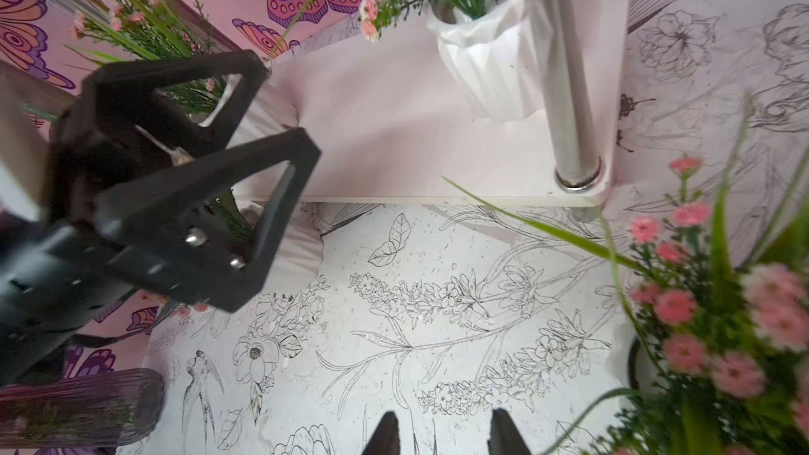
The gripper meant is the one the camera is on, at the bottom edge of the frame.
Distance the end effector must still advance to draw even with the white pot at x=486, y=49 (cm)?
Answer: 16.2 centimetres
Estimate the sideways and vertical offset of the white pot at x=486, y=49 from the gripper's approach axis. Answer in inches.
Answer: Right by 1.0 inches / up by 4.1 inches
